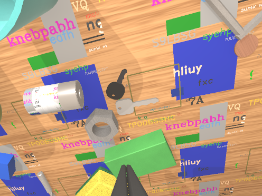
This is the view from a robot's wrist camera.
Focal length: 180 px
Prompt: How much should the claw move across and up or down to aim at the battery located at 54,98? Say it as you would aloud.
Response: Left: seven centimetres and up: two centimetres.

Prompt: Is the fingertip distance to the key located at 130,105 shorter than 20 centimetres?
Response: Yes.

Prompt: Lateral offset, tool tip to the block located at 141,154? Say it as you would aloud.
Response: Right: three centimetres.

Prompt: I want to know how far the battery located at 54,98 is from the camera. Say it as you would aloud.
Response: Nineteen centimetres.

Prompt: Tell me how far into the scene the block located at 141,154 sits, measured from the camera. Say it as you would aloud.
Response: Twenty-four centimetres.

